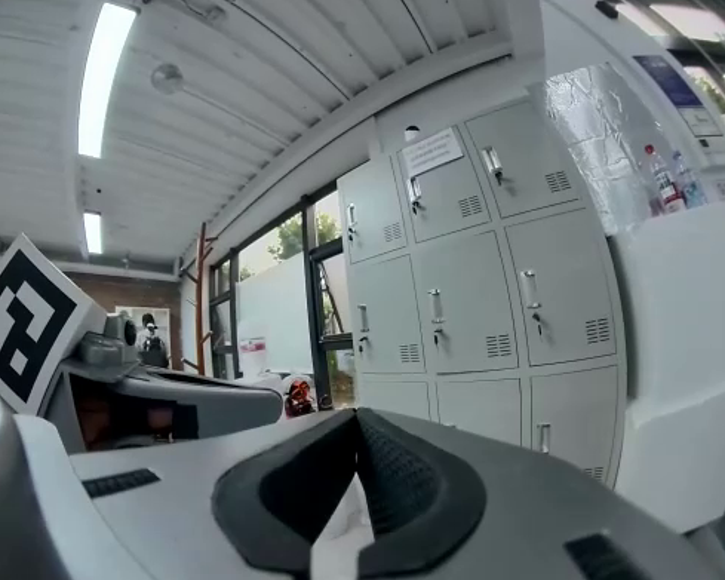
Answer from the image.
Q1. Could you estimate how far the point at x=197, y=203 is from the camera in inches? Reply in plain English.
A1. Depth: 93.6 in.

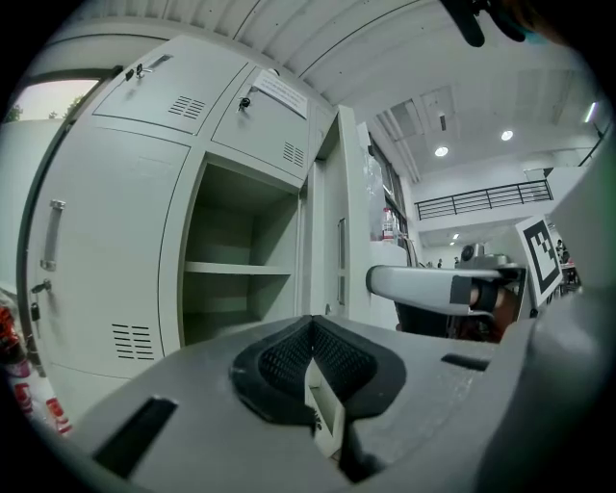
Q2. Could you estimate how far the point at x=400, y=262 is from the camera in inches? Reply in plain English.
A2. Depth: 30.4 in.

